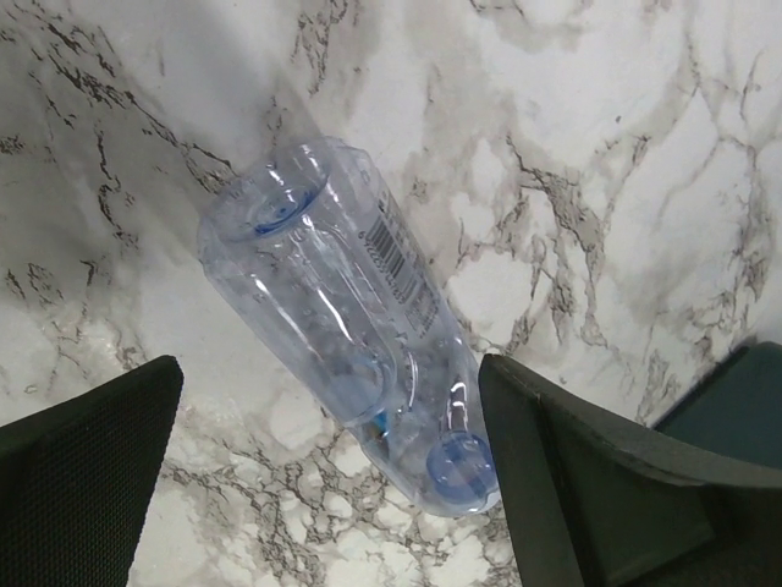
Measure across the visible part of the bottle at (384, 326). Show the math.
Actual span ≈ 6.6 cm
Endpoints: (303, 381), (437, 292)
Span in the image = √((437 − 303)² + (381 − 292)²) = 161 px
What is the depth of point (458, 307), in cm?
23.4
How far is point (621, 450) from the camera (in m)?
0.079
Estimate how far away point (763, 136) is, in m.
0.278
